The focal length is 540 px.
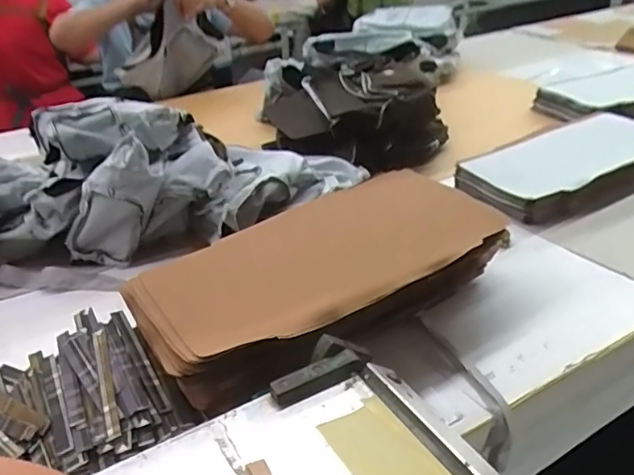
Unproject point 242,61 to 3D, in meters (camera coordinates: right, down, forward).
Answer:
(-0.346, -0.820, 2.499)

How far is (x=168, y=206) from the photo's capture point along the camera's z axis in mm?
818

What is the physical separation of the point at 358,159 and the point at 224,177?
0.295 meters

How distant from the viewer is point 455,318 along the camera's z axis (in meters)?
0.716

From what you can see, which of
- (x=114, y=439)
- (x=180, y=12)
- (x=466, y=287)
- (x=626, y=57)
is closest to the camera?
(x=114, y=439)

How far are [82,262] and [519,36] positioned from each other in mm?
1565

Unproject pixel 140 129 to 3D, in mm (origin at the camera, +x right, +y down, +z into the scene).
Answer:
(-274, -168, 825)

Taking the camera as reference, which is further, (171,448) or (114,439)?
(114,439)

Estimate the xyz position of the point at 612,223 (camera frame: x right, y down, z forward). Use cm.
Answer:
(47.6, -2.3, 89.6)

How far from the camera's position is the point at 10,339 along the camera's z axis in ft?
2.213

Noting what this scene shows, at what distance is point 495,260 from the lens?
2.642 feet

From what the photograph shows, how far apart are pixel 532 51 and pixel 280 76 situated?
3.060 feet

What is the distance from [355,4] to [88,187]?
202.9 cm

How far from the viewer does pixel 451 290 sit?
0.712m

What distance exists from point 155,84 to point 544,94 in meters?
0.970

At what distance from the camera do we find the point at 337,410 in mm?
437

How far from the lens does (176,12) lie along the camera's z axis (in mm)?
1377

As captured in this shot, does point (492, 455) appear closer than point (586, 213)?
Yes

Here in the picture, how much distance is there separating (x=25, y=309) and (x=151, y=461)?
463mm

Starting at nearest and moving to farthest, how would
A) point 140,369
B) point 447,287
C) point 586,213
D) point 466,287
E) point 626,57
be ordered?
point 140,369 < point 447,287 < point 466,287 < point 586,213 < point 626,57

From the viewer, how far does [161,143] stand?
898mm

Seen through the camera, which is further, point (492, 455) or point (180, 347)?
point (492, 455)

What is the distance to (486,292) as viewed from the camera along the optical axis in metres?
0.766
